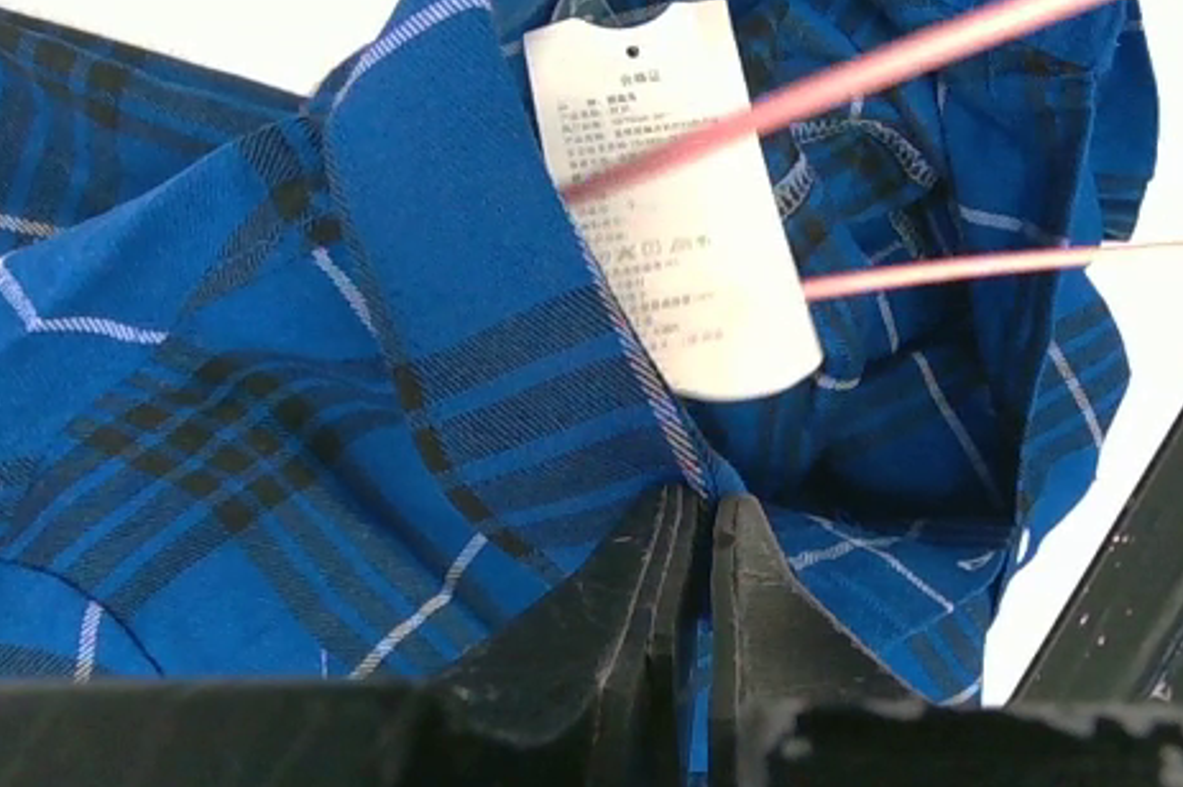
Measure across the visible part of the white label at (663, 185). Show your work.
Actual size ≈ 8.9 cm
Edge pixels: (620, 24), (723, 401)
Size in pixels = √((723 − 620)² + (401 − 24)²) = 391 px
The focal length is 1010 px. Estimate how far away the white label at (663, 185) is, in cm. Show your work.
Distance from the camera = focal length × actual size ÷ size in pixels = 1010 × 8.9 ÷ 391 = 23.0 cm
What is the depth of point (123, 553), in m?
0.242
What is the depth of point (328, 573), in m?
0.250
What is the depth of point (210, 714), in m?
0.035
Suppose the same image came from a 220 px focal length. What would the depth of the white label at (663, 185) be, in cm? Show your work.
Distance from the camera = focal length × actual size ÷ size in pixels = 220 × 8.9 ÷ 391 = 5.0 cm
